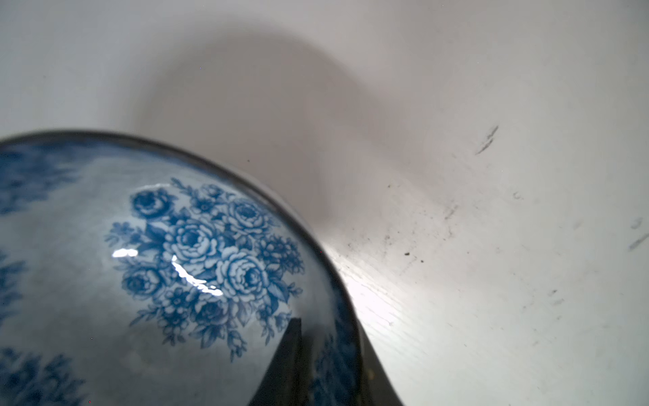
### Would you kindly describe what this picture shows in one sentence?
A bowl with a blue rose pattern is seen up close over a pale, scuffed surface, with dark gripper tips at the bottom edge.

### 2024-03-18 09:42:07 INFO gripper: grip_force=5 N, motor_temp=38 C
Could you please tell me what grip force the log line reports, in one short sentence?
The reported grip force is 5 N.

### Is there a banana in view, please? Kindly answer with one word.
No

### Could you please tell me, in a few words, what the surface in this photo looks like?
Pale white with dark scuff marks

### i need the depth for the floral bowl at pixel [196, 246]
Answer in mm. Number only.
93

